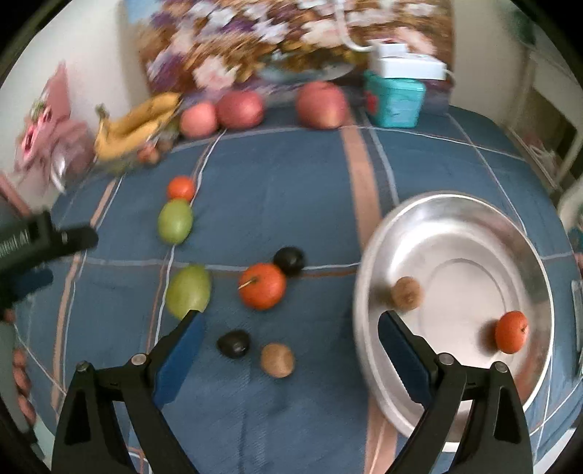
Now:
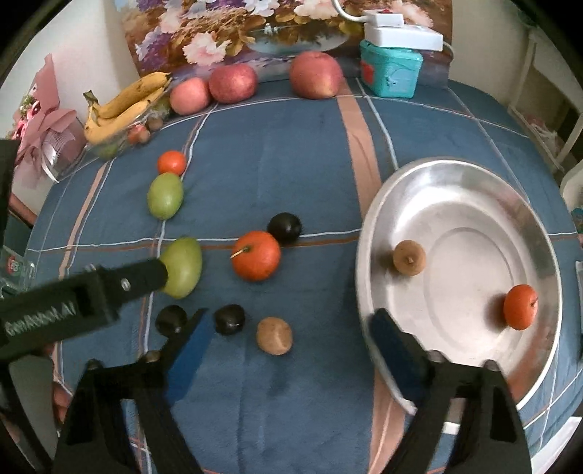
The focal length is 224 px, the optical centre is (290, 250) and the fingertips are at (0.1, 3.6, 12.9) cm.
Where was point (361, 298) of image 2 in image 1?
[358, 326]
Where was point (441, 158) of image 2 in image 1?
[440, 192]
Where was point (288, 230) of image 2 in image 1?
[292, 263]
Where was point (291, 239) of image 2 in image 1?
[295, 271]
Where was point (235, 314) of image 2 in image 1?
[241, 339]
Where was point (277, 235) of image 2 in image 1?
[282, 267]
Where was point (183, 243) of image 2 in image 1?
[192, 271]
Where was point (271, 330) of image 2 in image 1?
[275, 355]
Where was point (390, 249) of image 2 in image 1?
[389, 285]
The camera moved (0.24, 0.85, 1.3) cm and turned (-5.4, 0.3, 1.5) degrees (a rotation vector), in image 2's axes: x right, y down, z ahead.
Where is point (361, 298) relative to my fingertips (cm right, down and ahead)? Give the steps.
In image 1: (358, 326)
Lens distortion: small
With the camera's turn undone = (358, 326) rotated by (5.4, -0.3, -1.5) degrees = (357, 301)
Parallax in x = 357 − 361 = -4 px, too small to triangulate
Depth ≈ 12.7 cm
Right of the camera ≈ 4.2 cm
Down from the camera ≈ 2.9 cm
From the fingertips = (right, down, depth) − fingertips = (4.2, 2.9, 12.7) − (0.1, 3.6, 12.9) = (4.1, -0.7, -0.2) cm
Between the fingers? maybe
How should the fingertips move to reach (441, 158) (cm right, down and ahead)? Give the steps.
In image 1: (440, 192)
Lens distortion: too large to triangulate
Depth ≈ 16.0 cm
Right of the camera ≈ 14.0 cm
Down from the camera ≈ -8.5 cm
From the fingertips = (right, down, depth) − fingertips = (14.0, -8.5, 16.0) − (0.1, 3.6, 12.9) = (13.9, -12.1, 3.1) cm
Between the fingers? no
